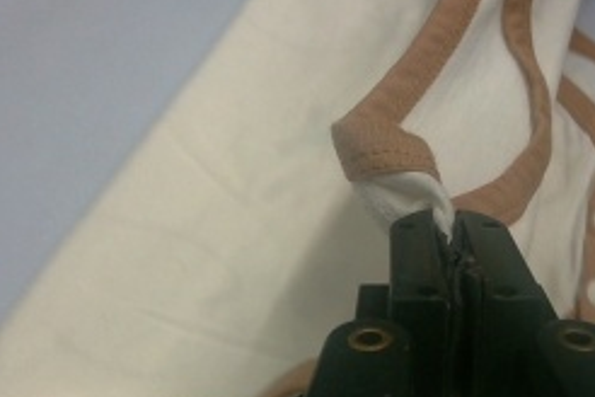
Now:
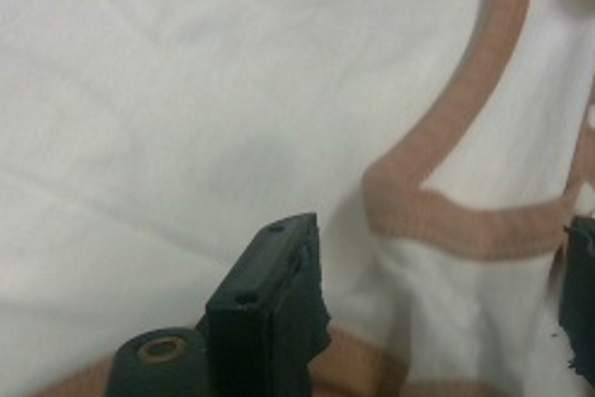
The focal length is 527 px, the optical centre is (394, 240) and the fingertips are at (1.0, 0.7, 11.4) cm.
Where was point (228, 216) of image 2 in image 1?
[303, 327]
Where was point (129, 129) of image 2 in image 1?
[231, 273]
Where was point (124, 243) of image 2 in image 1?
[231, 359]
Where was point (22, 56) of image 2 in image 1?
[157, 230]
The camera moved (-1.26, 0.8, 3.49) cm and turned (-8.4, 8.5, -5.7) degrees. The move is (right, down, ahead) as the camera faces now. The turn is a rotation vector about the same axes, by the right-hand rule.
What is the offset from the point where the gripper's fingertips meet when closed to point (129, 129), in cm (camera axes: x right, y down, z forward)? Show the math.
Match in image 1: (231, 273)
Lens distortion: small
Without the rotation = (231, 273) rotated by (8.4, -8.5, 5.7) degrees = (141, 174)
Parallax in y = 174 - 129 = 45 px
Pixels from centre = 174 - 240 = -66 px
Depth = (focal length * move down - pixels from centre * move ahead) / parallax = (527 * 0.8 - (-66) * 3.49) / 45 = (421.6 - (-230.34)) / 45 = 651.94 / 45 = 14.5 cm
Right of the camera = (x - centre x) * depth / focal length = (129 - 394) * 14.5 / 527 = -7.3 cm
Down from the camera = (y - centre y) * depth / focal length = (129 - 240) * 14.5 / 527 = -3.1 cm
From the fingertips = (right, down, depth) - fingertips = (-7.3, -3.1, 14.5) - (1.0, 0.7, 11.4) = (-8.3, -3.8, 3.1) cm
Between the fingers? no
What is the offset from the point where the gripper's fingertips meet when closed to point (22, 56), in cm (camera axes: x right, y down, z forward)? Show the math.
Match in image 1: (157, 230)
Lens distortion: small
Without the rotation = (157, 230) rotated by (8.4, -8.5, 5.7) degrees = (57, 117)
Parallax in y = 117 - 56 = 61 px
Pixels from centre = 117 - 240 = -123 px
Depth = (focal length * move down - pixels from centre * move ahead) / parallax = (527 * 0.8 - (-123) * 3.49) / 61 = (421.6 - (-429.27)) / 61 = 850.87 / 61 = 13.9 cm
Right of the camera = (x - centre x) * depth / focal length = (22 - 394) * 13.9 / 527 = -9.8 cm
Down from the camera = (y - centre y) * depth / focal length = (56 - 240) * 13.9 / 527 = -4.9 cm
From the fingertips = (right, down, depth) - fingertips = (-9.8, -4.9, 13.9) - (1.0, 0.7, 11.4) = (-10.8, -5.6, 2.5) cm
Between the fingers? no
